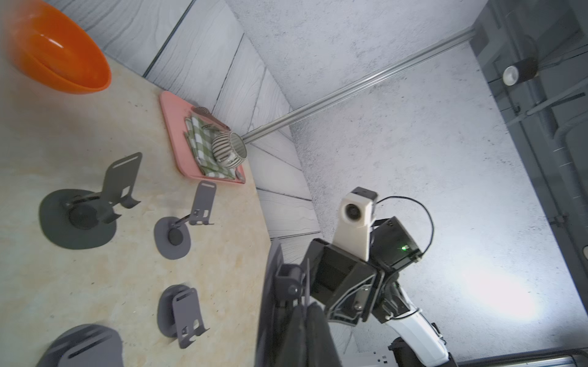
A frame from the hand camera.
**Question:** What is the depth value of the spot at (217, 51)?
**Answer:** about 51.2 cm

**Question:** Compare the depth of the spot at (202, 309) and the spot at (502, 341). Which is farther?
**Answer:** the spot at (502, 341)

**Question:** Please tell me the depth of the spot at (330, 321) as seen from the camera.
**Answer:** about 21.3 cm

